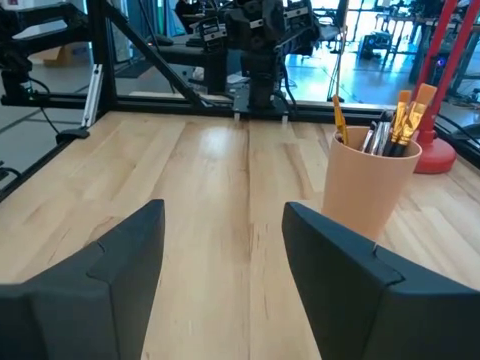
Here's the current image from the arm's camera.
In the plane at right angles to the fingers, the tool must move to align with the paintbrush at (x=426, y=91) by 20.0cm to the right and 2.9cm up.
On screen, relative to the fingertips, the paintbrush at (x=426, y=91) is higher.
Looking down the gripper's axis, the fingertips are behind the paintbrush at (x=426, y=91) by 21.2cm.
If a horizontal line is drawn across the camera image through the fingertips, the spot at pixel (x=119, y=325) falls below it.
